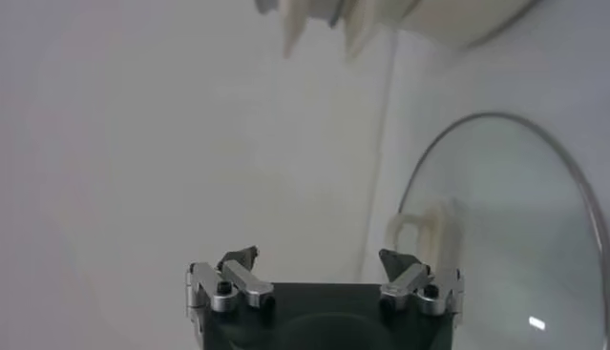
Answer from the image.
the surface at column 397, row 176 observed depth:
18.1 inches.
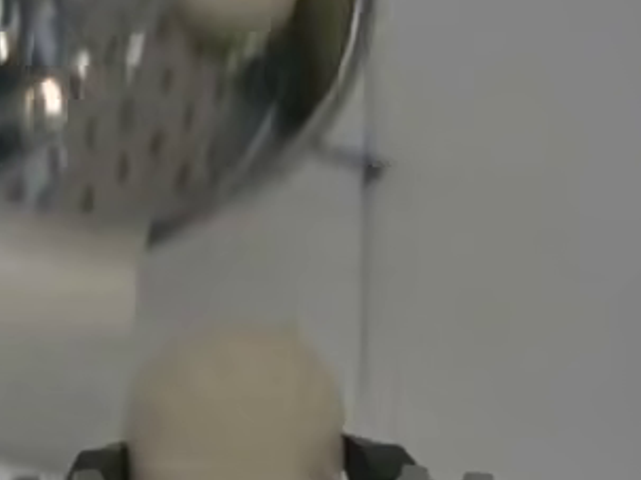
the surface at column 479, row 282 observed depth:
21.7 inches.
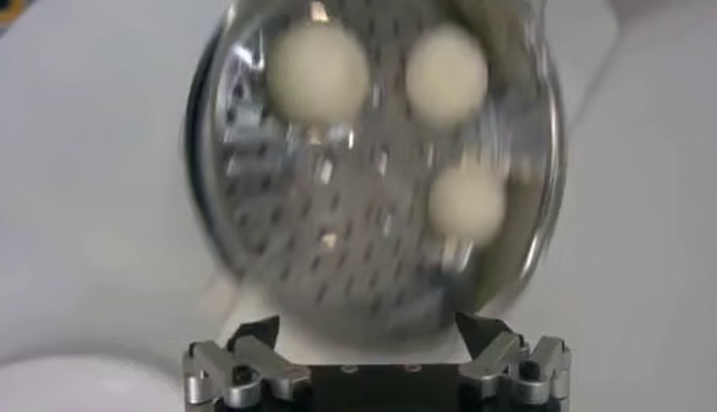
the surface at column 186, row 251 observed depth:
17.2 inches.
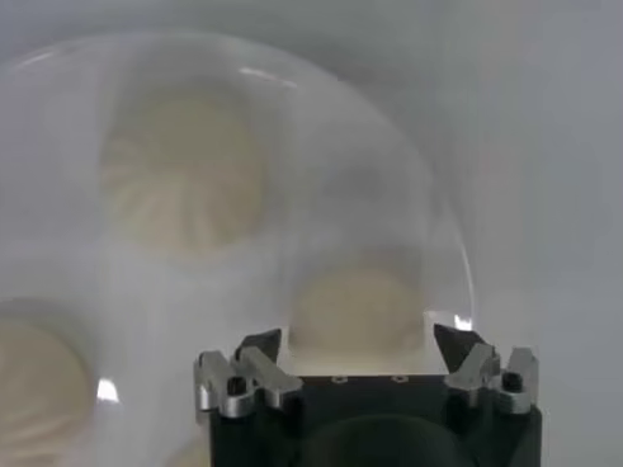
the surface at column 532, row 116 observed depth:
11.1 inches.
